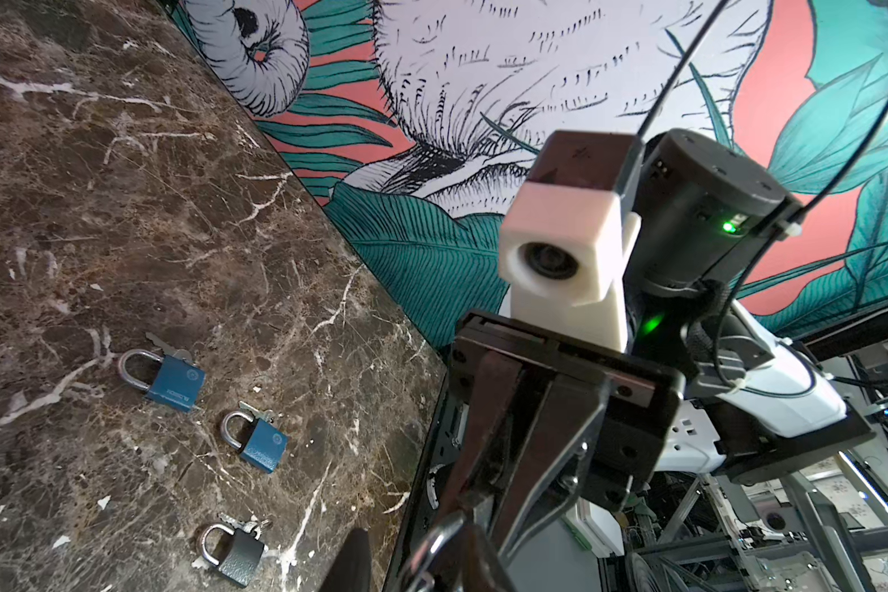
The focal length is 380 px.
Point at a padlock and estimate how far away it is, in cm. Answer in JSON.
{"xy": [239, 564], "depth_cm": 30.0}
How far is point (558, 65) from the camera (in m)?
0.517
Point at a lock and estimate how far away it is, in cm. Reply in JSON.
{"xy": [261, 451], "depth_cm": 35.3}
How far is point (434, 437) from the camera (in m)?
0.578
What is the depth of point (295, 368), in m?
0.444
